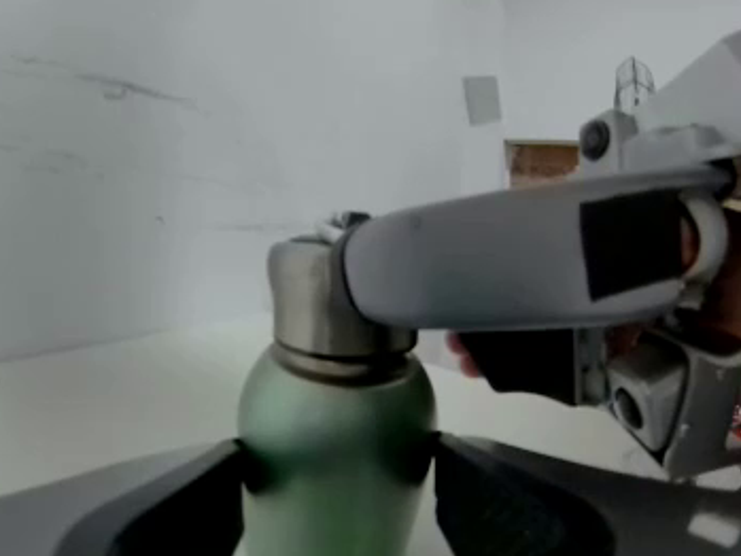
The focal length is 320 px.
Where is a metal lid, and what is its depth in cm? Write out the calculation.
Pixel: (317, 321)
Edge pixels: (336, 250), (347, 358)
Apparent size = sqrt((347 - 336)^2 + (358 - 250)^2) = 109 px
Physical size: about 3.3 cm
Depth = focal length * physical size / apparent size = 320 * 3.3 / 109 = 9.7 cm
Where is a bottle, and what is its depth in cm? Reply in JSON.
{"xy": [336, 400], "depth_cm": 9.4}
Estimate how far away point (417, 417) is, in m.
0.10
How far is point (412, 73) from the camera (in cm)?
78.8
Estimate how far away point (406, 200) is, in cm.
85.4
